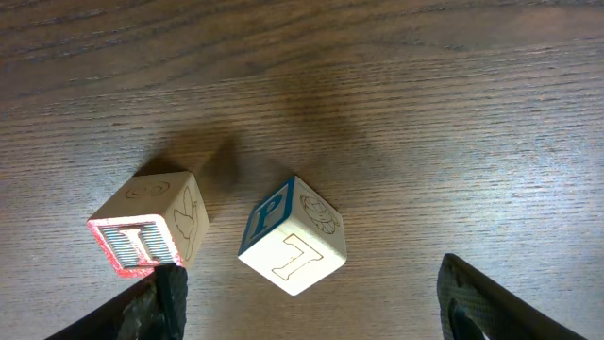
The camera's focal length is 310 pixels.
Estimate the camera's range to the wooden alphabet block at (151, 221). 10.9 cm
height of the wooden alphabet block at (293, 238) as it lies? 3.1 cm
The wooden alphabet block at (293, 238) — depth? 11.0 cm
